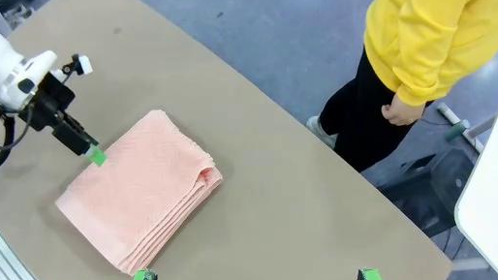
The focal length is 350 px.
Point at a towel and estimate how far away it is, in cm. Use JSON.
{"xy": [141, 202], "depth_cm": 59.7}
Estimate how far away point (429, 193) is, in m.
1.267
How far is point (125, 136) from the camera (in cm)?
62.7
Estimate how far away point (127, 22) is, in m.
0.745
